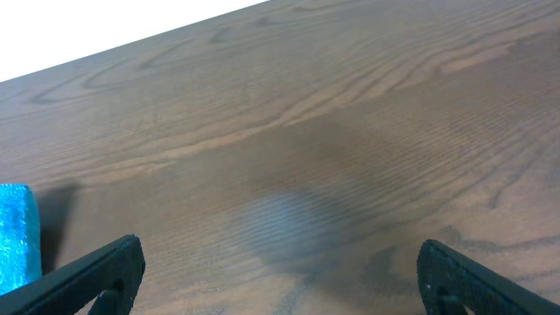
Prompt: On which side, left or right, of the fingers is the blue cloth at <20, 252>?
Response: left

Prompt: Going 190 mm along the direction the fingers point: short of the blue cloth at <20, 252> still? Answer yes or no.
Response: No.

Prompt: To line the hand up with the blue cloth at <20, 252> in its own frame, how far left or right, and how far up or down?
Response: Left by 252 mm, down by 128 mm.

